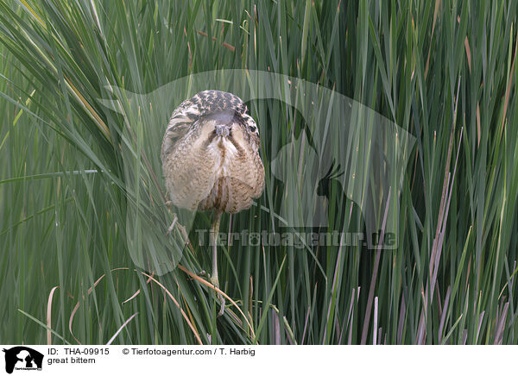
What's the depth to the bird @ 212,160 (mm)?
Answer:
It's roughly 977 mm from the lens.
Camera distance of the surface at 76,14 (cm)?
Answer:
Around 98.3 cm.
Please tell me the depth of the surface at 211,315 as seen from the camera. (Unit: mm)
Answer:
Estimated at 1040 mm.
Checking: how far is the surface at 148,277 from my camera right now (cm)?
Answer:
103.2 cm from the camera.
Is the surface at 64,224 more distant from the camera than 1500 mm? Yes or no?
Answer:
no
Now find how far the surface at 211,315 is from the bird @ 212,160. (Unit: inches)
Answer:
About 11.2 in.
